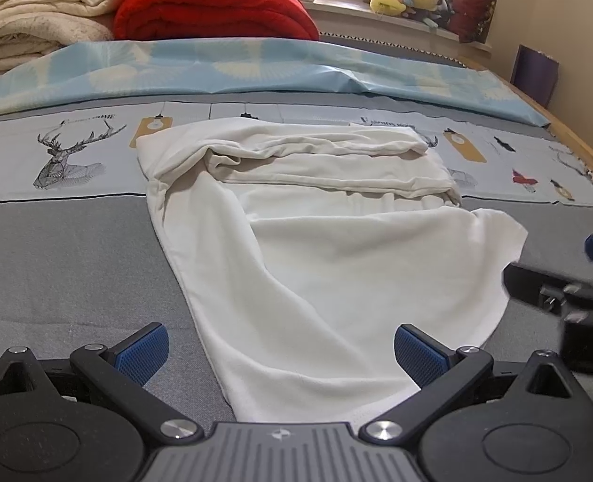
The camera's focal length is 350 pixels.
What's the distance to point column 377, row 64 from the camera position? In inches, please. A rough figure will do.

Its depth is about 37 in.

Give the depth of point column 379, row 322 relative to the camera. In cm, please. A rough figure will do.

Depth: 33 cm.

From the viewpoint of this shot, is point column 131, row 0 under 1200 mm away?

Yep.

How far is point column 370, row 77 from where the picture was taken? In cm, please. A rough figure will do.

87 cm, roughly.

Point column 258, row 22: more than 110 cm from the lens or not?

Nope.

